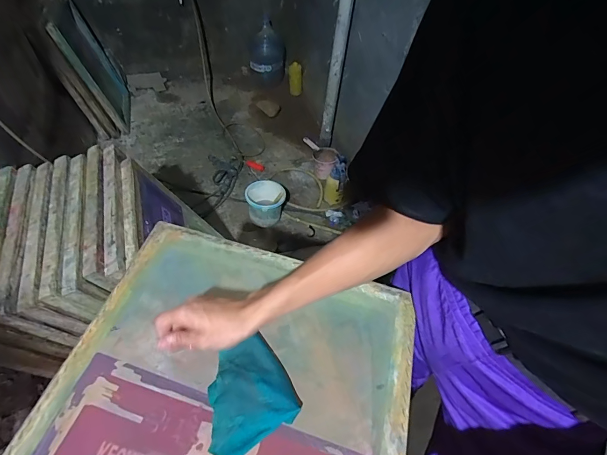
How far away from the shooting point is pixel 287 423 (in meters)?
0.435

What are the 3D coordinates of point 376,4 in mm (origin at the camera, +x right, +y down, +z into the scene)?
(259, -807, 1306)

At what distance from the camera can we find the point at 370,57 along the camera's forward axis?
1531 mm

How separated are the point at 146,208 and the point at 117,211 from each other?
12.2 centimetres

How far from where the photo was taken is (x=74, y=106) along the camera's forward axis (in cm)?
192.5

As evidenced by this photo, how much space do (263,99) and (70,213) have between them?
5.833ft

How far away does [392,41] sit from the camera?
1429 mm

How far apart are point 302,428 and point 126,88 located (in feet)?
8.776

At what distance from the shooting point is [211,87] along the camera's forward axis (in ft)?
8.282

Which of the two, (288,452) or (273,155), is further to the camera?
(273,155)

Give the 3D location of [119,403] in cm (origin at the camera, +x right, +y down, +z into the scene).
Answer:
(-23.5, 22.4, 43.3)

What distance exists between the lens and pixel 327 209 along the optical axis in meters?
1.830

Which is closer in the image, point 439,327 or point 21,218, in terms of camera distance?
point 439,327

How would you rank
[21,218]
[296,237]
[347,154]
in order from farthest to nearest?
[347,154] > [296,237] > [21,218]

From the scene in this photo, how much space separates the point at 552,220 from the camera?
0.225 m

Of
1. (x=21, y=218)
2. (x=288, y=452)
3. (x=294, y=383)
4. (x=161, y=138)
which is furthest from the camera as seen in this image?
(x=161, y=138)

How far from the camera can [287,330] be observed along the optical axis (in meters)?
0.529

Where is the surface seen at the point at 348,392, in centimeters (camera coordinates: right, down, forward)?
(5.8, 21.9, 47.6)

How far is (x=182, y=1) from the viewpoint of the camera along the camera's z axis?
205.8cm

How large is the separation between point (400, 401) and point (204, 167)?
1.758 metres

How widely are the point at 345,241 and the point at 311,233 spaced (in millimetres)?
1294

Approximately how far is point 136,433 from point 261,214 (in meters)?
1.299

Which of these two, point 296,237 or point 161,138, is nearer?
point 296,237
